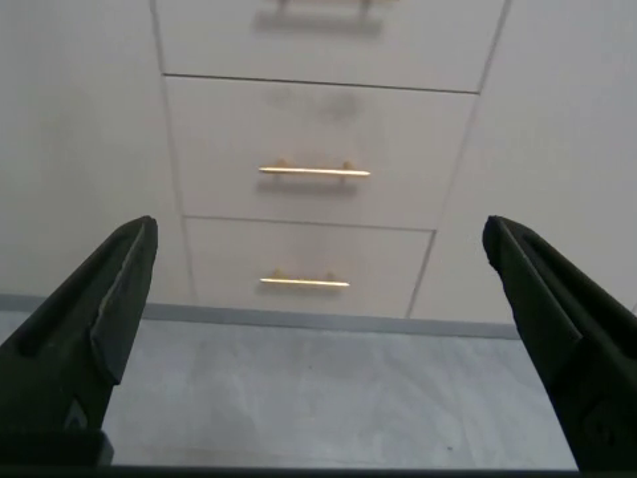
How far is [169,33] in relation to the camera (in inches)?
20.36

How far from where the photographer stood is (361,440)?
2.410 ft

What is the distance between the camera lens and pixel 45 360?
7.5 cm

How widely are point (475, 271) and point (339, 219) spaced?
0.280 meters

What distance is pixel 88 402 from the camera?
0.084 meters

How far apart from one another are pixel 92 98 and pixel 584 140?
685mm

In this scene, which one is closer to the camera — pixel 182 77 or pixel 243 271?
pixel 182 77

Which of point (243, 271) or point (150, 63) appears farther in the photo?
point (243, 271)

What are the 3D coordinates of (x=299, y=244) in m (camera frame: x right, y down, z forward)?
(-0.034, 0.010, 0.753)

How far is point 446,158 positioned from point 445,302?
0.330 m

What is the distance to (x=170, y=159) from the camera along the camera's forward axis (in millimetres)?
634

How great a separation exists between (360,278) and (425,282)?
0.122 meters

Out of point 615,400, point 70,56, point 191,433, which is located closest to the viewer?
point 615,400

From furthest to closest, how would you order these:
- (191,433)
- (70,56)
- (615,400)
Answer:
(191,433)
(70,56)
(615,400)

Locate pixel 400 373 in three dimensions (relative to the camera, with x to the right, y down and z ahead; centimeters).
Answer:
(15.3, 25.5, 83.1)

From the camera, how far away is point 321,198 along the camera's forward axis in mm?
689

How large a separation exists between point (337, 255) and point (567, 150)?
15.01 inches

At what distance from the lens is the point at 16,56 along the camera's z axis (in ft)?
1.739

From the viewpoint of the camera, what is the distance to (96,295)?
0.090m

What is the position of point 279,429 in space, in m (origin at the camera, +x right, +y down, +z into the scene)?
(-0.066, 0.320, 0.727)

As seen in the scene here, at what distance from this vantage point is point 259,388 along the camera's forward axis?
2.542 feet

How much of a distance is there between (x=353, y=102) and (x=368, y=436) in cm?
54.2

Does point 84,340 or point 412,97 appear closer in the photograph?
point 84,340
